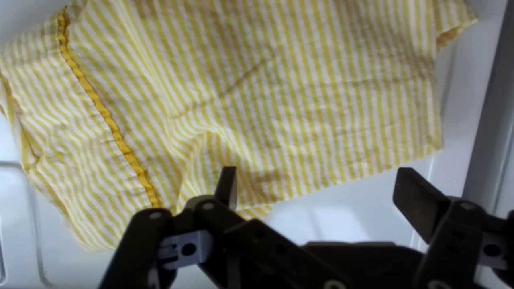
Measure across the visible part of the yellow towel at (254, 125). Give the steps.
Real size: about 36.5 cm
Edge pixels: (10, 125), (440, 125)
Size in pixels = 440 - 10 = 430 px
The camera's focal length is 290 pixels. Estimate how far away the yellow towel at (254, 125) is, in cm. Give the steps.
Distance from the camera = focal length * real size / size in pixels = 290 * 36.5 / 430 = 24.6 cm
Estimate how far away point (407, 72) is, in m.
0.235
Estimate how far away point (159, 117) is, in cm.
25.0
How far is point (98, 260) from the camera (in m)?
0.306
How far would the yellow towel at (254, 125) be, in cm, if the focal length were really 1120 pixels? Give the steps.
Distance from the camera = focal length * real size / size in pixels = 1120 * 36.5 / 430 = 95.1 cm
